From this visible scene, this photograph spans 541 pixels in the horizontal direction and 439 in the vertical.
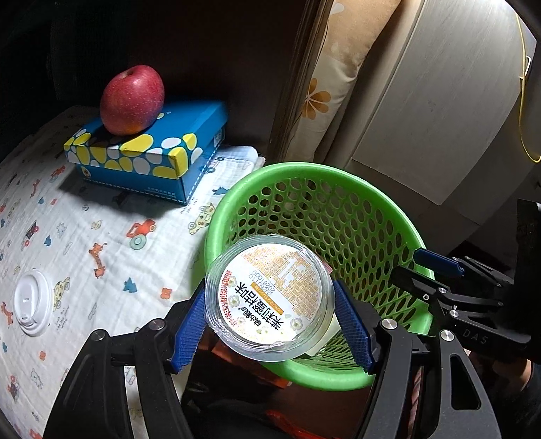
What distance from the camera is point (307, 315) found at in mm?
101

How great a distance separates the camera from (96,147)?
194 millimetres

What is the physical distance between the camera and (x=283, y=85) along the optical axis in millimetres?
264

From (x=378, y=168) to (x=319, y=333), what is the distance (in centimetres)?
57.7

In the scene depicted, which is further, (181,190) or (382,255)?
(382,255)

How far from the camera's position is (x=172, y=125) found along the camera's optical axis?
22.8 cm

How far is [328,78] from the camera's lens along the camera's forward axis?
47.6 cm

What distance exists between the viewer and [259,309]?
0.10m

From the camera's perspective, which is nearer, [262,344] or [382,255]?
[262,344]

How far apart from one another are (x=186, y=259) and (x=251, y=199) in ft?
0.34

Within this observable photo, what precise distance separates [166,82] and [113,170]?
17.6 centimetres

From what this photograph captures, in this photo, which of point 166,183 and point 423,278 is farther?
point 166,183

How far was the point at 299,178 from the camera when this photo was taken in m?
0.28

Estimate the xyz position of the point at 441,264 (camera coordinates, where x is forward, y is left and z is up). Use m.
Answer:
(0.167, -0.175, -0.044)

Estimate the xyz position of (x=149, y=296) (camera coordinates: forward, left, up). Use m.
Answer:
(0.186, 0.124, -0.077)

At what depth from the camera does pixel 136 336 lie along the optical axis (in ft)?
0.20

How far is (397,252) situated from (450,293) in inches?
6.64

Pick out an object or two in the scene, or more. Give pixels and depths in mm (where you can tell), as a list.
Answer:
- blue box (149, 150): 195 mm
- patterned cloth (96, 234): 215 mm
- apple (131, 99): 171 mm
- sealed plastic cup (270, 297): 104 mm
- white lid (31, 303)
- green basket (342, 213): 323 mm
